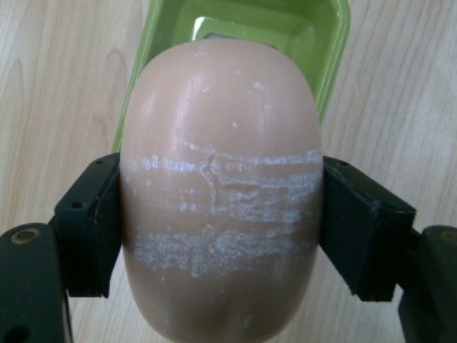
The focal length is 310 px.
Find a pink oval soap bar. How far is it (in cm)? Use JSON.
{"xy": [222, 155], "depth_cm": 6.9}
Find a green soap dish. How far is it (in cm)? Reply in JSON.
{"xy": [302, 26], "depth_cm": 15.2}
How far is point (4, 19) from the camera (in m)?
0.194
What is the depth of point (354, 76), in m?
0.167
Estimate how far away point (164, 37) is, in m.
0.156
